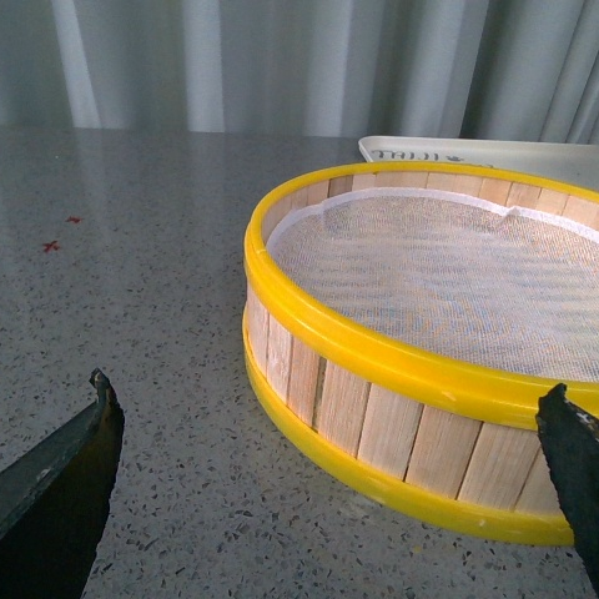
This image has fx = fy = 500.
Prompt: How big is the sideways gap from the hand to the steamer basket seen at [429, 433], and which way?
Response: 3.9 centimetres to the right

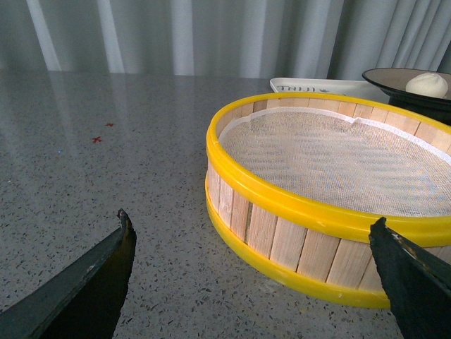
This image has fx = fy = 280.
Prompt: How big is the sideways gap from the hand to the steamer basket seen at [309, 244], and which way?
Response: 3.9 centimetres to the right

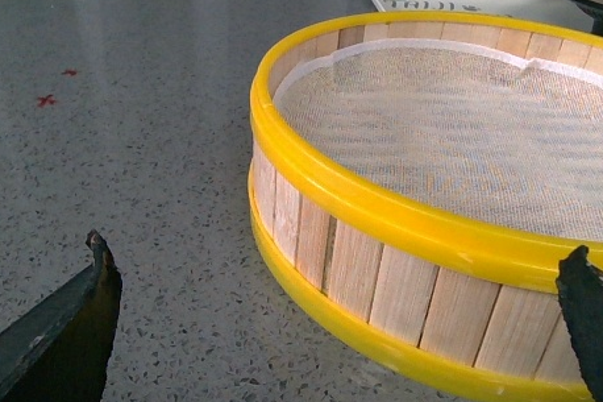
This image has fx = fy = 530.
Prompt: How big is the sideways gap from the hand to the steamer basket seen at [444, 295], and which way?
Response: 3.9 centimetres to the right

